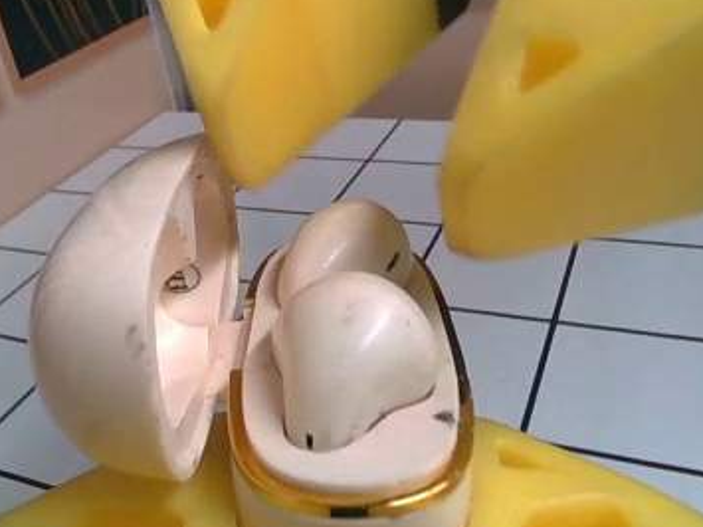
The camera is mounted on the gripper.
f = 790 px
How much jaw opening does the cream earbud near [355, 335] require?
0.014 meters

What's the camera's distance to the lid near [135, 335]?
0.060 meters

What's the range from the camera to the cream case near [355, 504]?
0.061 meters

